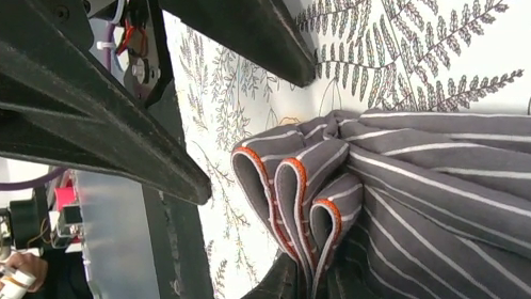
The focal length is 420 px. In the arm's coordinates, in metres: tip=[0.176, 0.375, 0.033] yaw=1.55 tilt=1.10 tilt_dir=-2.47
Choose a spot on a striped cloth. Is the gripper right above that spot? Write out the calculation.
Striped cloth: pixel (502, 224)
Spot straight below the gripper: (351, 252)
Offset right in the picture ≈ 0.067 m
Offset up in the picture ≈ 0.020 m
Picture right, in the arm's axes = (cos(yaw), sin(yaw)) = (cos(1.55), sin(1.55)) = (0.021, 1.000)
Picture up, in the arm's axes = (-sin(yaw), cos(yaw)) = (-1.000, 0.021)
Move = offset right × picture right + offset up × picture up = 0.067 × (0.021, 1.000) + 0.020 × (-1.000, 0.021) = (-0.019, 0.067) m
New position = tip + move = (0.176, 0.375) + (-0.019, 0.067) = (0.157, 0.442) m
Length of the move = √((-0.019)² + 0.067²) = 0.070 m
Lined up (within 0.02 m)? 0.070 ≥ 0.02, so no
